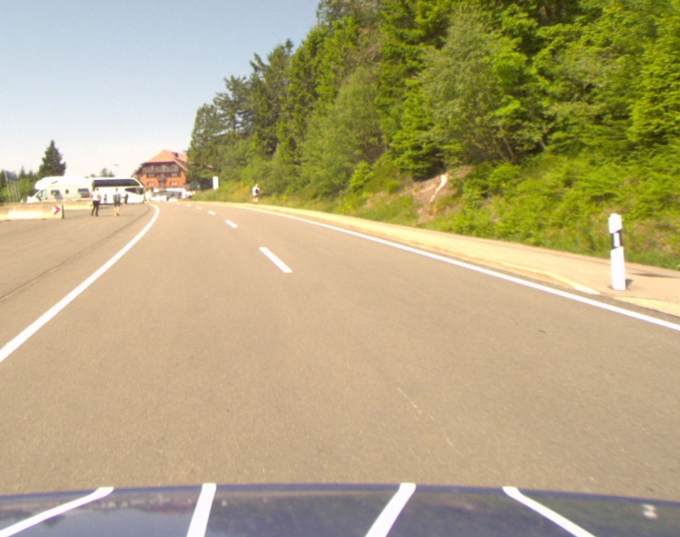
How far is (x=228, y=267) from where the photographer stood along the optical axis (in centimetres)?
1153

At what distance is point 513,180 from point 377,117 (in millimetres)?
15448

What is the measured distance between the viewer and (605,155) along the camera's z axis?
60.3ft

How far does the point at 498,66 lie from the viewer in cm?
1968

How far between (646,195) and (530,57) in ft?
32.1

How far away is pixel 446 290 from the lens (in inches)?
385

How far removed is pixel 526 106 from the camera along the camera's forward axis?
2093 cm

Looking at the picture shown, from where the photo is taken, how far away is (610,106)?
18051mm

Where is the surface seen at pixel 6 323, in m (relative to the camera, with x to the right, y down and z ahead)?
(-4.18, 0.73, 6.76)

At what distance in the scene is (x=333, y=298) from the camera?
28.9 ft

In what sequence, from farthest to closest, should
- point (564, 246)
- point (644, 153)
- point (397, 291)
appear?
1. point (644, 153)
2. point (564, 246)
3. point (397, 291)

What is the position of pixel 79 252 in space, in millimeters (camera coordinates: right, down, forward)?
(-6814, -362, 14282)

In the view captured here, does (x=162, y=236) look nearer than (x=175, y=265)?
No

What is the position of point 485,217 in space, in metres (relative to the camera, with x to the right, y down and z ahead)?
(3.87, -1.54, 17.98)

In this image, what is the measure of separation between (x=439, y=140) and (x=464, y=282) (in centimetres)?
1307

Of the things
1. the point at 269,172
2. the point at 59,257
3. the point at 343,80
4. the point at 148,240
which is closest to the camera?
the point at 59,257

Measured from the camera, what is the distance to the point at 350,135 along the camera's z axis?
112 feet

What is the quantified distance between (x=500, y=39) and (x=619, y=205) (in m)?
10.6

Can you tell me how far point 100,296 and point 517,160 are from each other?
1646 centimetres

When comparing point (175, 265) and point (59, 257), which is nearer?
point (175, 265)

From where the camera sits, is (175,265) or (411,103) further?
(411,103)

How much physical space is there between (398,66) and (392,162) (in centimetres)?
564

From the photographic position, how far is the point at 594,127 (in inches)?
765
